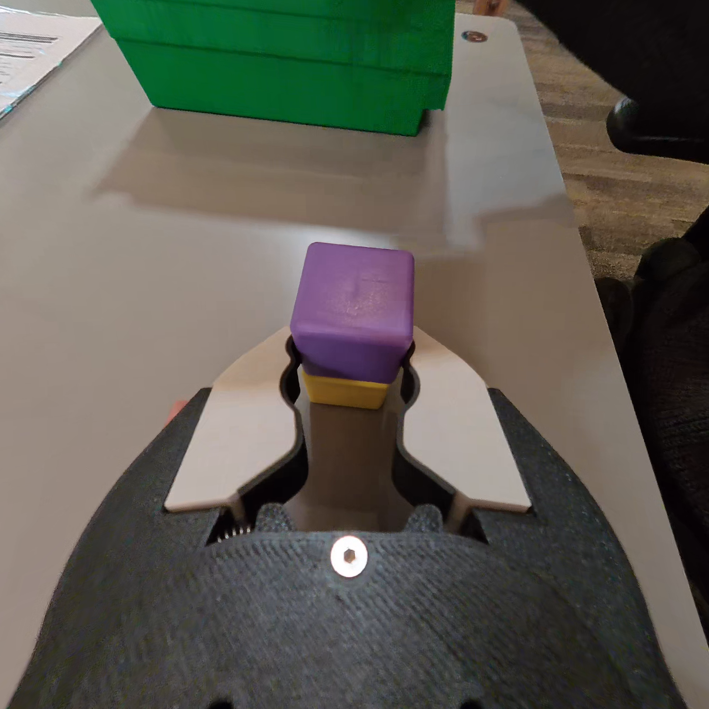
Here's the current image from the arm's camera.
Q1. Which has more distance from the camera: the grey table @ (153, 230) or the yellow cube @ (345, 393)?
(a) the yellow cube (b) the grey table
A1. (b)

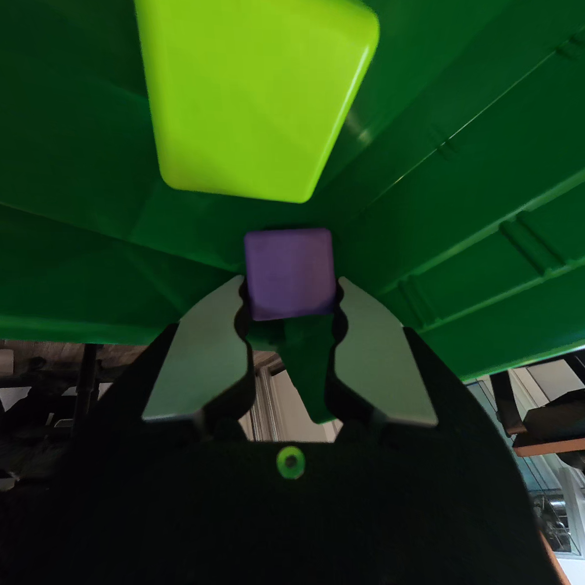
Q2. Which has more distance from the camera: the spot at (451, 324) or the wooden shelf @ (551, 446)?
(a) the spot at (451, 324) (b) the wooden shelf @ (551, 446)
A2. (b)

